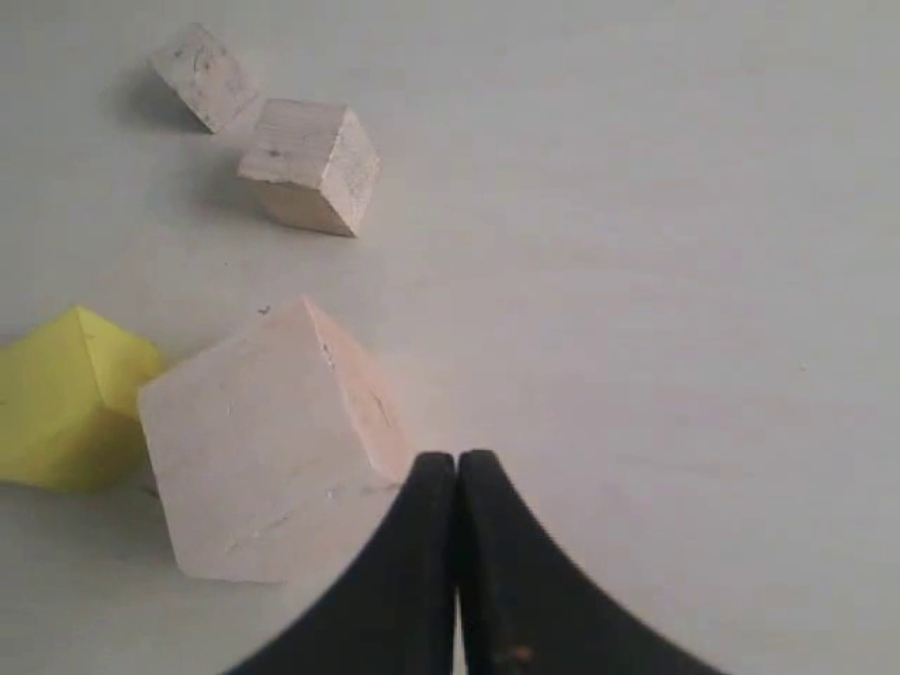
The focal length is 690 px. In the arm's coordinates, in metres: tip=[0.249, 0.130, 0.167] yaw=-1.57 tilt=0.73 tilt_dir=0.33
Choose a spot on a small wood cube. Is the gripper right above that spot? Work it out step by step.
Small wood cube: at (311, 165)
Where the gripper would land: (563, 533)
Offset right in the image ~ -0.113 m
Offset up in the image ~ 0.170 m
Image right, in the arm's axes = (cos(yaw), sin(yaw)) = (cos(-1.57), sin(-1.57)) = (0.001, -1.000)
Image up, in the arm's axes = (-sin(yaw), cos(yaw)) = (1.000, 0.001)
Move = offset right * image right + offset up * image up = -0.113 * (0.001, -1.000) + 0.170 * (1.000, 0.001) = (0.170, 0.113) m
New position = tip + move = (0.249, 0.130) + (0.170, 0.113) = (0.419, 0.243) m
Distance to move = sqrt(0.170**2 + 0.113**2) = 0.204 m
Lined up (within 0.02 m)? 0.204 >= 0.02, so no
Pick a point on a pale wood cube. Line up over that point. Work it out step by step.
Pale wood cube: at (194, 63)
Where the gripper would land: (563, 533)
Offset right in the image ~ -0.206 m
Offset up in the image ~ 0.263 m
Image right, in the arm's axes = (cos(yaw), sin(yaw)) = (cos(-1.57), sin(-1.57)) = (0.001, -1.000)
Image up, in the arm's axes = (-sin(yaw), cos(yaw)) = (1.000, 0.001)
Move = offset right * image right + offset up * image up = -0.206 * (0.001, -1.000) + 0.263 * (1.000, 0.001) = (0.263, 0.206) m
New position = tip + move = (0.249, 0.130) + (0.263, 0.206) = (0.512, 0.336) m
Distance to move = sqrt(0.263**2 + 0.206**2) = 0.334 m
Lined up before the move (within 0.02 m)? 0.334 >= 0.02, so no
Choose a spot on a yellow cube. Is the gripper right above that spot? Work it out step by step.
Yellow cube: at (73, 376)
Where the gripper would land: (563, 533)
Offset right in the image ~ -0.215 m
Offset up in the image ~ 0.065 m
Image right, in the arm's axes = (cos(yaw), sin(yaw)) = (cos(-1.57), sin(-1.57)) = (0.001, -1.000)
Image up, in the arm's axes = (-sin(yaw), cos(yaw)) = (1.000, 0.001)
Move = offset right * image right + offset up * image up = -0.215 * (0.001, -1.000) + 0.065 * (1.000, 0.001) = (0.065, 0.215) m
New position = tip + move = (0.249, 0.130) + (0.065, 0.215) = (0.314, 0.345) m
Distance to move = sqrt(0.065**2 + 0.215**2) = 0.225 m
Lined up (within 0.02 m)? 0.225 >= 0.02, so no
